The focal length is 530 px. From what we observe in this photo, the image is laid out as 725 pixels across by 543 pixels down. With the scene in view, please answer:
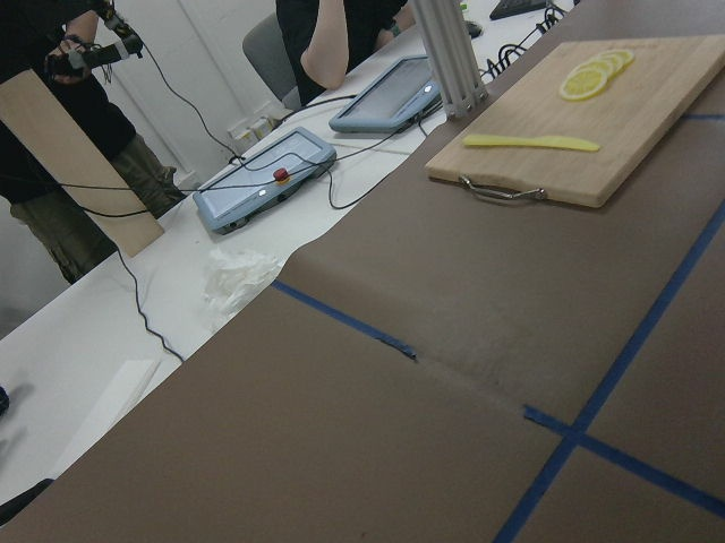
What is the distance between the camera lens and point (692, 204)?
47.3 centimetres

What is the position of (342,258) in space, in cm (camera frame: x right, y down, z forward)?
(-2.4, -1.9, 62.8)

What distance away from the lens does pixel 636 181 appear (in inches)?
20.61

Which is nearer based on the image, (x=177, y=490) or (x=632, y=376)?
(x=632, y=376)

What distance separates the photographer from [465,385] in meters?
0.430

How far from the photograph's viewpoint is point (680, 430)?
338mm

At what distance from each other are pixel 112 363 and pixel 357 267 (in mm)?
496

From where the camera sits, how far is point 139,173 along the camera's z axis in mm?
1434

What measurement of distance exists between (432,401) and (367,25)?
138.0cm

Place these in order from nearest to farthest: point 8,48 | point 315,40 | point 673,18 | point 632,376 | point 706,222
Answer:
point 632,376 < point 706,222 < point 673,18 < point 8,48 < point 315,40

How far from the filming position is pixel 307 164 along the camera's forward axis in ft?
3.399

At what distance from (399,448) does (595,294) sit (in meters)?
0.208

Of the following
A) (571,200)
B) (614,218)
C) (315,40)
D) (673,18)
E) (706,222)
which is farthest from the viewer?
(315,40)

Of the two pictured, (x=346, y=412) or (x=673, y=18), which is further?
(x=673, y=18)

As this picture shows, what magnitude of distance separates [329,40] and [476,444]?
1220mm

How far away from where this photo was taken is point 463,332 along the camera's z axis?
1.546ft

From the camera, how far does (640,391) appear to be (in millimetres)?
367

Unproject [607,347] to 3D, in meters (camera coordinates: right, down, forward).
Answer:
(0.187, 0.056, 0.403)

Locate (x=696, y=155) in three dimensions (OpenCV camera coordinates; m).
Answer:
(0.328, -0.117, 0.517)

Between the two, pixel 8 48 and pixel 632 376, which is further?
pixel 8 48

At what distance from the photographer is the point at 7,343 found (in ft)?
3.479

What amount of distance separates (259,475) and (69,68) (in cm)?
107.9

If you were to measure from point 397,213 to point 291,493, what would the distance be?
357mm
